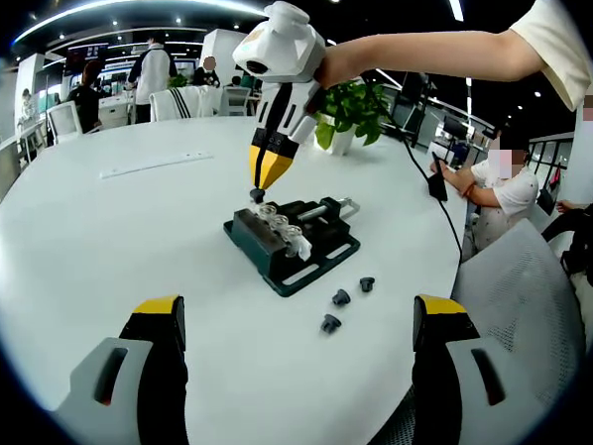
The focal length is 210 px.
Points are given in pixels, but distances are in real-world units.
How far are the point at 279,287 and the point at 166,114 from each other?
1097 mm

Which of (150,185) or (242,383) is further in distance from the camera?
(150,185)

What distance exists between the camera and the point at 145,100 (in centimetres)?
157.3

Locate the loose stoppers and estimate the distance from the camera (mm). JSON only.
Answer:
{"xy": [340, 296], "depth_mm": 206}

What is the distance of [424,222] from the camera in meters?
0.413

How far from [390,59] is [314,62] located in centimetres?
9.9

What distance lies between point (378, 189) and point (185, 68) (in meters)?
5.615

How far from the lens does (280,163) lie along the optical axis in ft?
0.692

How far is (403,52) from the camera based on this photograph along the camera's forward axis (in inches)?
6.18

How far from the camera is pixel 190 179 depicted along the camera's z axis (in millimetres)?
369

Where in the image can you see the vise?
(313, 258)

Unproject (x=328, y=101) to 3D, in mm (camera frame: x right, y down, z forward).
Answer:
(103, -384, 586)

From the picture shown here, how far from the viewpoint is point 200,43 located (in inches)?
142.53

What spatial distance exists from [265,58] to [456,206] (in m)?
0.724

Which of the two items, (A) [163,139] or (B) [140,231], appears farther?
(A) [163,139]

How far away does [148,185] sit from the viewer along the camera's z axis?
32.2cm

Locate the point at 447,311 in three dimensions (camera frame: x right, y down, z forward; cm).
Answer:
(7.4, 4.5, 7.6)

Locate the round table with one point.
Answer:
[91,237]

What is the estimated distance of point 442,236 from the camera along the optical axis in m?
0.378

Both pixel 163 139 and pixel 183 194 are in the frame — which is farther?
pixel 163 139
